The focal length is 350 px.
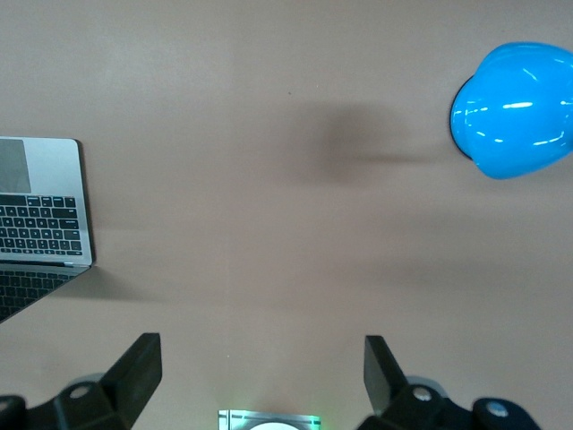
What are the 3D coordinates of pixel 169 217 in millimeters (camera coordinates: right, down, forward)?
(-194, 1, 564)

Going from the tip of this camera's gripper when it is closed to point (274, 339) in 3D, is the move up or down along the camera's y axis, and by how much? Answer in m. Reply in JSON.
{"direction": "down", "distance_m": 0.161}

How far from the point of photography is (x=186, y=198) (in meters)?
0.56

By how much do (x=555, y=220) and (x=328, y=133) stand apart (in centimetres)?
39.1

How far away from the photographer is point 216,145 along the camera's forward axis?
53.3 cm

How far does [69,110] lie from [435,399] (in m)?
0.61

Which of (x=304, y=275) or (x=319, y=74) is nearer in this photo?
(x=319, y=74)

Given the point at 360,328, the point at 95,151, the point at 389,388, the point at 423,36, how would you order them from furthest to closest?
the point at 360,328, the point at 95,151, the point at 423,36, the point at 389,388

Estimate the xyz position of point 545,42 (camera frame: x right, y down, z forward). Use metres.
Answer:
(0.362, -0.245, 0.484)

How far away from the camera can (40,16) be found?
495 millimetres

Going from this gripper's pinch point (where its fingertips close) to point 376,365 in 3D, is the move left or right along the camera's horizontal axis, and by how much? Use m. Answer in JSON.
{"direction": "right", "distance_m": 0.043}

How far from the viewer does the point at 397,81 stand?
1.649 ft

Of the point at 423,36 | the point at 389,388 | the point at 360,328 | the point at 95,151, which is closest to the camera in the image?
the point at 389,388

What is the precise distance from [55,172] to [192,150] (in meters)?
0.22

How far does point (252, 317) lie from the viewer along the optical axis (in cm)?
60.7

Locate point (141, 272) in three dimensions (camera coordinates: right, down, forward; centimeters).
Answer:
(-25.3, 9.7, 59.1)

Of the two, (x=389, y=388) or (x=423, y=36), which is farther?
(x=423, y=36)

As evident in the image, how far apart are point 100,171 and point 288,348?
0.44 meters

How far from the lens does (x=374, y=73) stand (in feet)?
1.64

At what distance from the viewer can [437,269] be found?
575 mm

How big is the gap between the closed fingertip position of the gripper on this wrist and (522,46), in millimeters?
327

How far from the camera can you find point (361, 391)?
64.1 centimetres

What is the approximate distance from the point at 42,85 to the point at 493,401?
0.65 metres

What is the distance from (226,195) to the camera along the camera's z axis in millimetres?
553

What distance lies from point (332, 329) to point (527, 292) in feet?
1.10

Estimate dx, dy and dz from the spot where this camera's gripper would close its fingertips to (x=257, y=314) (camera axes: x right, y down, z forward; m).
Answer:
(-0.044, 0.112, 0.442)
